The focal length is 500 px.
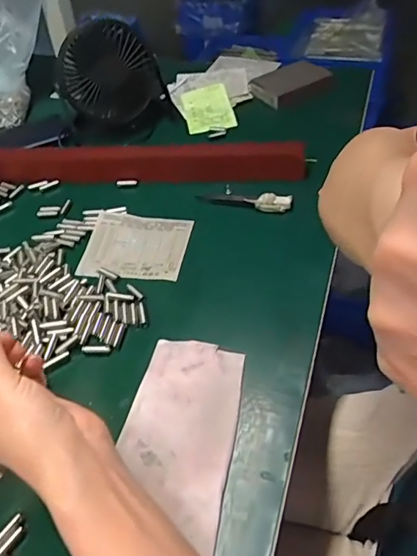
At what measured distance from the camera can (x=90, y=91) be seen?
64.9cm

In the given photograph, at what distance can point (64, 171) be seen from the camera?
0.62 metres

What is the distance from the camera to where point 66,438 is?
27.4cm

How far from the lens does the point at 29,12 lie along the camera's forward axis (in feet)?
2.29

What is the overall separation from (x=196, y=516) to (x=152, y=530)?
7.4 cm

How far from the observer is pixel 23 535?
0.34m

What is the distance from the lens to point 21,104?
741 millimetres

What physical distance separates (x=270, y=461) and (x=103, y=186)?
39.2cm

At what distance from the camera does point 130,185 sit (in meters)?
0.61

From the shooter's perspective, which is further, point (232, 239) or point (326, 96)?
point (326, 96)

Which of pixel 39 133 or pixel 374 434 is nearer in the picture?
pixel 374 434

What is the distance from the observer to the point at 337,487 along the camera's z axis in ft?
1.56

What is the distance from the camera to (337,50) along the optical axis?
4.480ft

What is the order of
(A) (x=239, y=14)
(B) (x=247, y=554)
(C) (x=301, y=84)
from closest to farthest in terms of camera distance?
(B) (x=247, y=554), (C) (x=301, y=84), (A) (x=239, y=14)

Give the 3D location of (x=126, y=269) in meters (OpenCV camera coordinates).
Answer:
(-0.084, -0.009, 0.512)

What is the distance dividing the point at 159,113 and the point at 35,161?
0.679ft

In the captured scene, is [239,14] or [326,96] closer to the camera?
[326,96]

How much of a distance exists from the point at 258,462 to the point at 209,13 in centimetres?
195.9

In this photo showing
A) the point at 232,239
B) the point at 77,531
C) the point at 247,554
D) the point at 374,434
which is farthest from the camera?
the point at 232,239

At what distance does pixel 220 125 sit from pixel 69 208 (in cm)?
23.6

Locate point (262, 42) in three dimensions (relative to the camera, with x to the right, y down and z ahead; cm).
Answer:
(18.1, -78.9, 166.1)

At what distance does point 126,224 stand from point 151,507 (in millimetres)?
336

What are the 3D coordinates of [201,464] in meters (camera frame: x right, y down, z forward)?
(-0.005, 0.133, 0.361)
